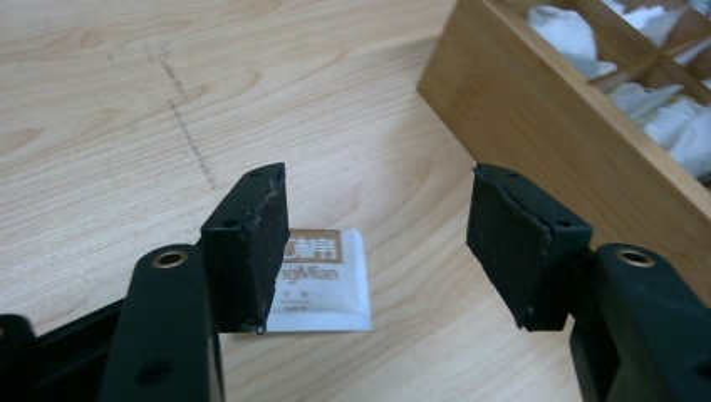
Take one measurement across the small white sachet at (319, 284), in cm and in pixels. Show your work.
Real span: about 4.5 cm
Edge pixels: (319, 230), (319, 330)
Span in the image = 330 - 230 = 100 px
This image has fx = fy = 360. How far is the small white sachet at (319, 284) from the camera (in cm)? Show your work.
Depth = focal length * real span / span in the image = 360 * 4.5 / 100 = 16.2 cm
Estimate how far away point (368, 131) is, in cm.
21.8
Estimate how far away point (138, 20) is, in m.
0.223
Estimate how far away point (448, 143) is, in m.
0.227
